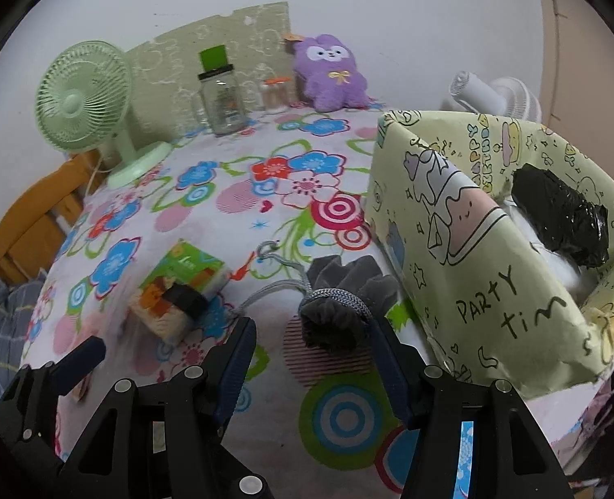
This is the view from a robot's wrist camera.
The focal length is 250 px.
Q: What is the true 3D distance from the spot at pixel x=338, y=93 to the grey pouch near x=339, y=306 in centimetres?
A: 45.9 centimeters
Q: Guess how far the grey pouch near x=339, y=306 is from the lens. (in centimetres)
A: 11.4 centimeters
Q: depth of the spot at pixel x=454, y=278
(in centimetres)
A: 8.7 centimeters
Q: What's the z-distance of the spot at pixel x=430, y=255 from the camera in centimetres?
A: 10.3 centimeters
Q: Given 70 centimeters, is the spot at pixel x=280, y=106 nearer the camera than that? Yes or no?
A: Yes
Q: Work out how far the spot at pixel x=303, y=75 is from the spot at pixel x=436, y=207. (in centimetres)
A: 49.7 centimeters
